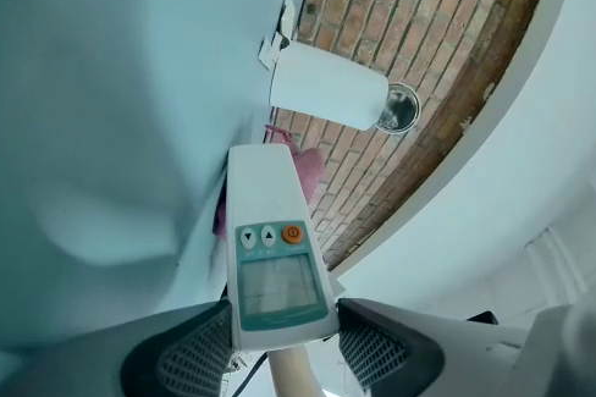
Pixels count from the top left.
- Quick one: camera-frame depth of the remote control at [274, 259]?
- The camera is 10.0 cm from the remote control at [274, 259].
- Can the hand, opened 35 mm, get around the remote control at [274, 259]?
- No.
